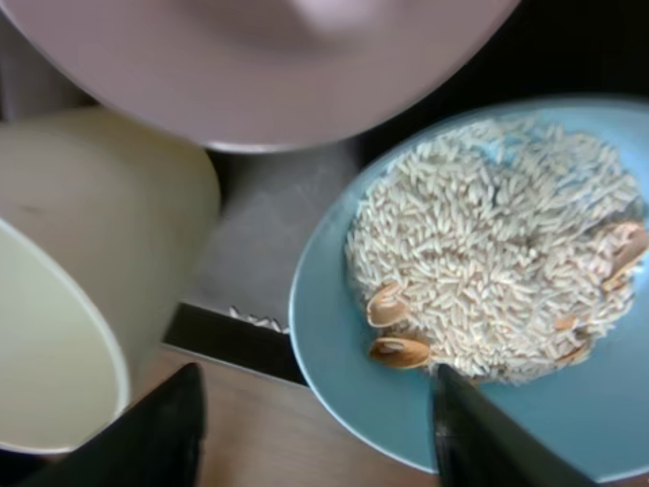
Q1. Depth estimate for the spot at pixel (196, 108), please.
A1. 10.3 cm

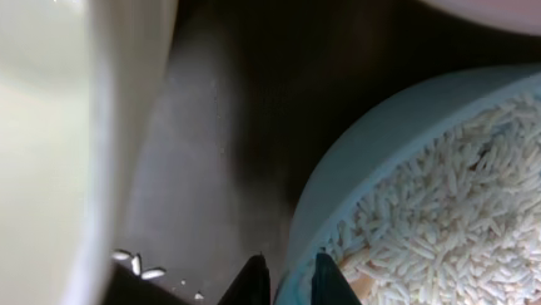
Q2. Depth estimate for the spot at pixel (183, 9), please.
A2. 9.8 cm

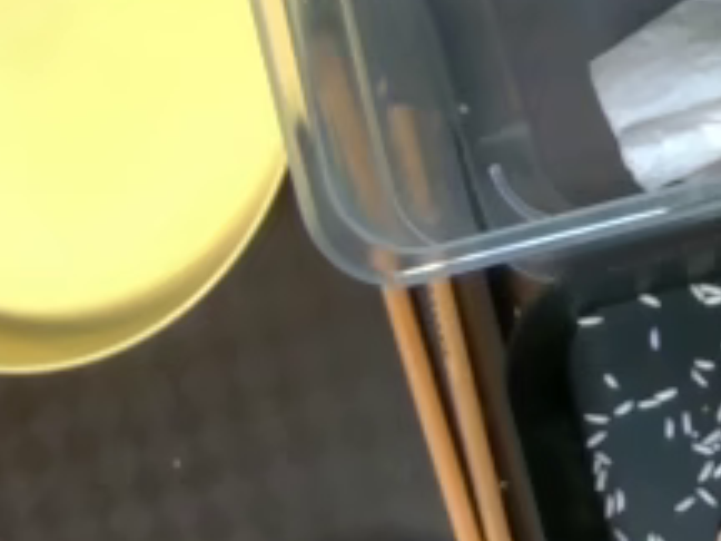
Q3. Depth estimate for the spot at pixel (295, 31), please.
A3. 22.0 cm

